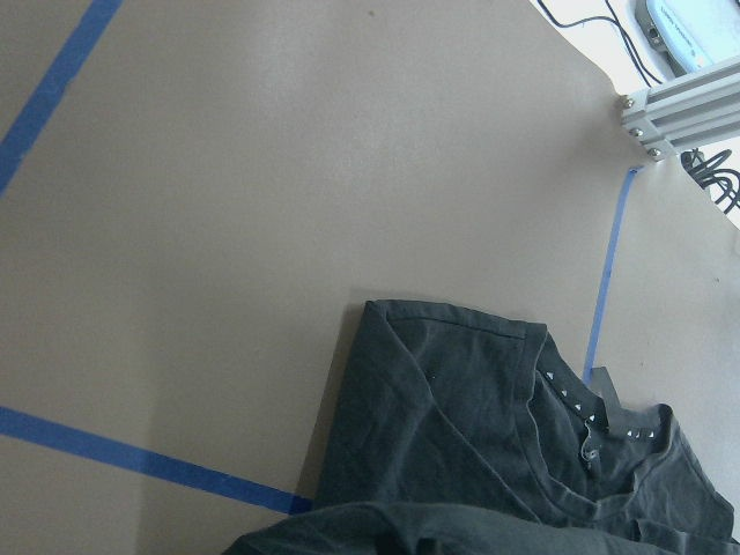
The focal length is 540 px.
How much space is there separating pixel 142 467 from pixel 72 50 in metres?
0.190

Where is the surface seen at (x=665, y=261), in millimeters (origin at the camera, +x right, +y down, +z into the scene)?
(279, -18, 509)

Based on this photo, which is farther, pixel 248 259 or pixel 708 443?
pixel 708 443

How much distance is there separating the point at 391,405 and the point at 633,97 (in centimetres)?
36.3

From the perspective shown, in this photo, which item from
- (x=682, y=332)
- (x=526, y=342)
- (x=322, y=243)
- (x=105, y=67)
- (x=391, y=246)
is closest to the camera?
(x=105, y=67)

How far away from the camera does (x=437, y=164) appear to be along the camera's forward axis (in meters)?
0.356

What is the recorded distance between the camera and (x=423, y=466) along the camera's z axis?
31.7 centimetres

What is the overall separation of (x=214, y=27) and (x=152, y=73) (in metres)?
0.044

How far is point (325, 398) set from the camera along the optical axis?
0.297 m

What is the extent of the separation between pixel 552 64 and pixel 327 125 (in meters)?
0.229

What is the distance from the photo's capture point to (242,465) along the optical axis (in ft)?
0.873

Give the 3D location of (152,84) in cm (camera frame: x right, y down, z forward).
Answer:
(-10.5, -9.4, 25.8)

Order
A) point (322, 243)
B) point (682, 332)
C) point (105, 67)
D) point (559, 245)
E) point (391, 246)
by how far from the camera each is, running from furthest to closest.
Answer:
point (682, 332)
point (559, 245)
point (391, 246)
point (322, 243)
point (105, 67)

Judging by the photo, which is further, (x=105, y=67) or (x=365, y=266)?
(x=365, y=266)

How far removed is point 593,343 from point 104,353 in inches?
14.06

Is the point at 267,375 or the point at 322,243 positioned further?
the point at 322,243

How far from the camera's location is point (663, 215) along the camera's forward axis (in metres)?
0.513

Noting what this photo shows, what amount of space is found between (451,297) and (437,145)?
0.334ft

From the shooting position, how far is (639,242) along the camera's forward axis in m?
0.487

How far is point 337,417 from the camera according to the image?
28.9cm

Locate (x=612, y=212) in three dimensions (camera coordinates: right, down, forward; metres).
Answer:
(0.210, -0.060, 0.466)

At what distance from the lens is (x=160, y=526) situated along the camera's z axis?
9.54 inches

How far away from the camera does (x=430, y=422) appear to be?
323mm
